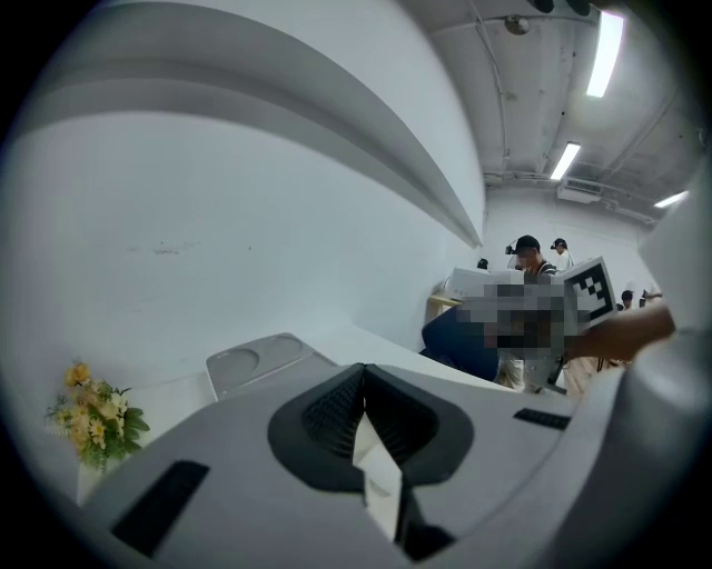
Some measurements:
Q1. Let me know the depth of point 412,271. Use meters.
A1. 0.969 m

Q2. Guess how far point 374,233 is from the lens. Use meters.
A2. 0.643 m

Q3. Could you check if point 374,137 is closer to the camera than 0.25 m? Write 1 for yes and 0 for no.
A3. 0

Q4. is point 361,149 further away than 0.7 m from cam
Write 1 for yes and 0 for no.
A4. 0

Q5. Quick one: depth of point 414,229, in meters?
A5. 0.893 m

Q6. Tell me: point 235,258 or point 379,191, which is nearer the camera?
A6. point 235,258

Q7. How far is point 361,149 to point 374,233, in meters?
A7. 0.318 m

